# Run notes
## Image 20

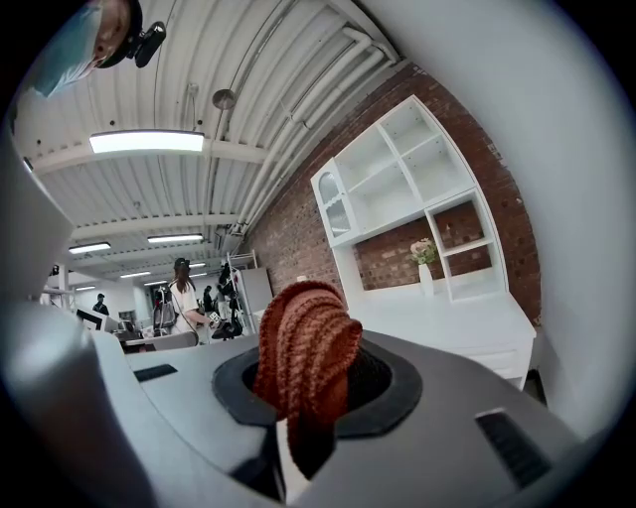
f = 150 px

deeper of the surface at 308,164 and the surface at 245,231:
the surface at 245,231
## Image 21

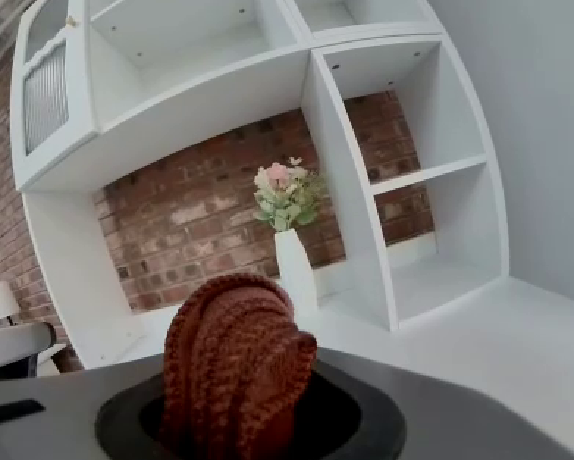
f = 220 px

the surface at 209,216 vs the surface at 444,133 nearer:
the surface at 444,133
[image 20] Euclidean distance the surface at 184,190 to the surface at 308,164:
7 ft
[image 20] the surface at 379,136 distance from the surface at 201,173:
8 ft
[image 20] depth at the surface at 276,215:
8 ft
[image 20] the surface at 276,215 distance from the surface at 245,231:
5 ft
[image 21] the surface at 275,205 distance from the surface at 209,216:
1 ft
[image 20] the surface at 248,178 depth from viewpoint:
8 ft
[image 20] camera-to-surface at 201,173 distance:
6 ft
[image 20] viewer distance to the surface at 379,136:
3 ft
